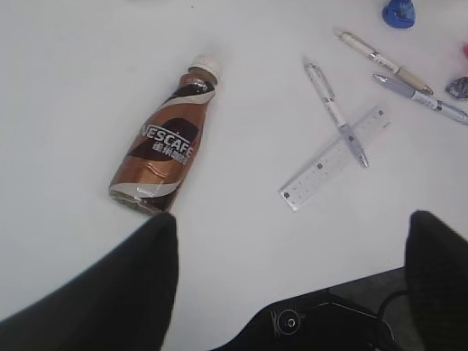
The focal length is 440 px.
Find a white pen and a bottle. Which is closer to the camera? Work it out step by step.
White pen: pixel (313, 69), depth ≈ 52.1 cm
Bottle: pixel (151, 175), depth ≈ 38.8 cm
Comparison: 38.8 < 52.1
Closer: bottle
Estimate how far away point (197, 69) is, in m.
0.448
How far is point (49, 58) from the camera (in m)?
0.449
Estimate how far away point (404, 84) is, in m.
0.558
